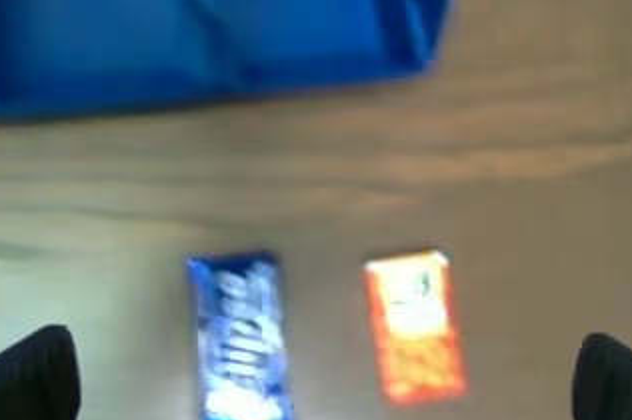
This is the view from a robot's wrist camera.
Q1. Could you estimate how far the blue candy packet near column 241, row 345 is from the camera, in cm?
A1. Somewhere near 26.1 cm.

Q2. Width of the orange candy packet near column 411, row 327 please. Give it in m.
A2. About 0.037 m, judging by the image.

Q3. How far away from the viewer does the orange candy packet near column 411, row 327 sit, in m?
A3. Its depth is about 0.284 m.

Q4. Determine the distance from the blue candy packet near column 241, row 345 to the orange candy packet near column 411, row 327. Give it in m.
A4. Approximately 0.076 m.

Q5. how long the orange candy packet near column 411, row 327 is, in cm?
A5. That's around 6.4 cm.

